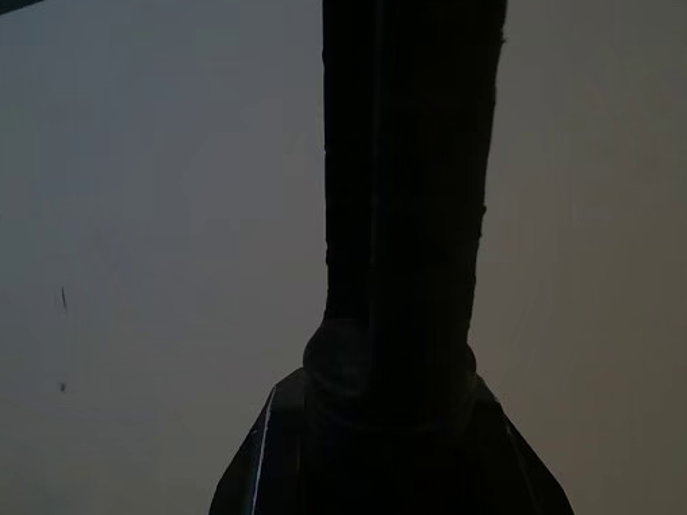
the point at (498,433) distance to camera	7.4cm
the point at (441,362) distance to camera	6.3cm
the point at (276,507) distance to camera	6.3cm
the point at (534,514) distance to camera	6.4cm
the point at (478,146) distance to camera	6.1cm
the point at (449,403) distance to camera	6.6cm
